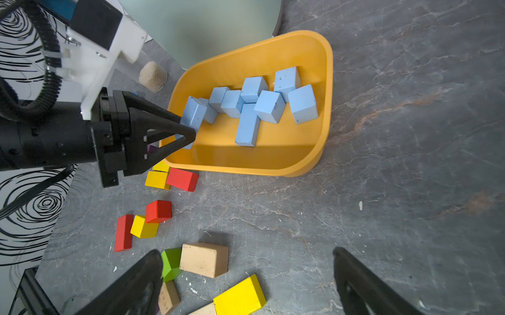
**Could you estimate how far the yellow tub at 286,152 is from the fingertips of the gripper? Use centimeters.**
16.3 cm

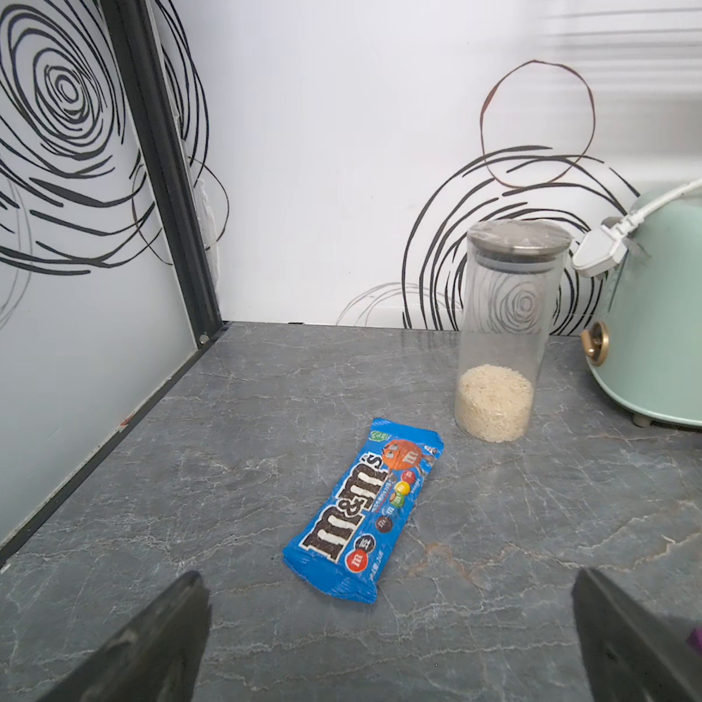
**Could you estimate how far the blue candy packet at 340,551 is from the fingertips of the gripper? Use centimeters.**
14.9 cm

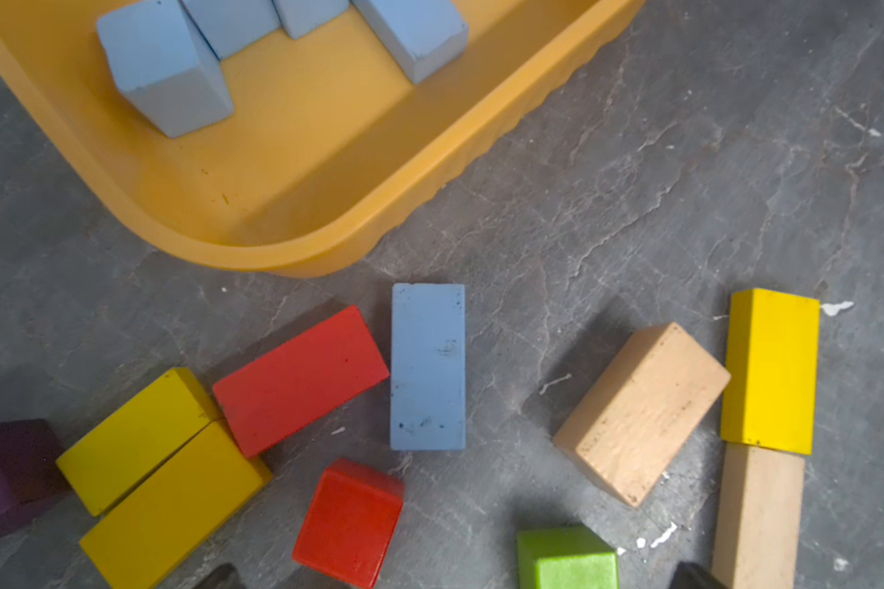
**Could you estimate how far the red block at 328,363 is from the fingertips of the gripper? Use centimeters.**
9.5 cm

